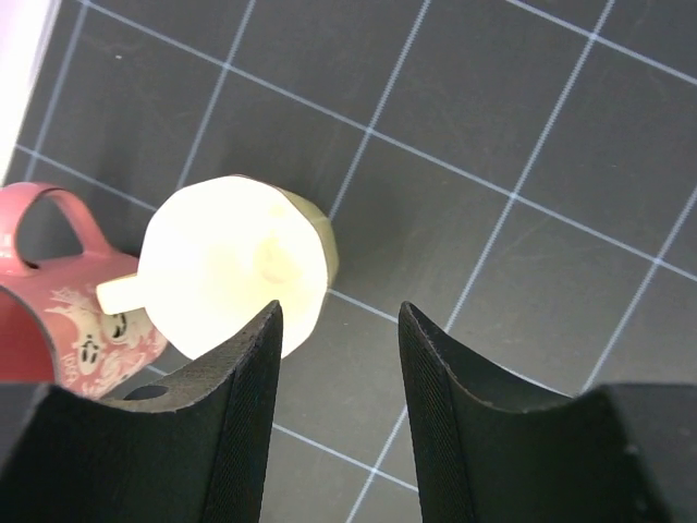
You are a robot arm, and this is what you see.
[request] I'd like the distance from the camera to the pale yellow mug at 234,262.
Options: 27.9 centimetres | 19.1 centimetres
[reply] 19.1 centimetres
[request] Find the distance between the maroon mug at 65,294 and the camera.
Options: 4.8 centimetres | 2.3 centimetres | 20.7 centimetres | 9.9 centimetres
[reply] 20.7 centimetres
[request] depth from camera for the surface at 453,433
Options: 7.8 centimetres | 17.0 centimetres
[reply] 7.8 centimetres
[request] Say the depth of the surface at 151,186.
Options: 29.3 centimetres | 14.1 centimetres
[reply] 29.3 centimetres
[request] Depth estimate for the surface at 391,106, please.
Options: 27.6 centimetres | 52.3 centimetres
[reply] 27.6 centimetres
[request] Camera distance of the surface at 108,49?
Options: 28.4 centimetres | 46.9 centimetres
[reply] 28.4 centimetres
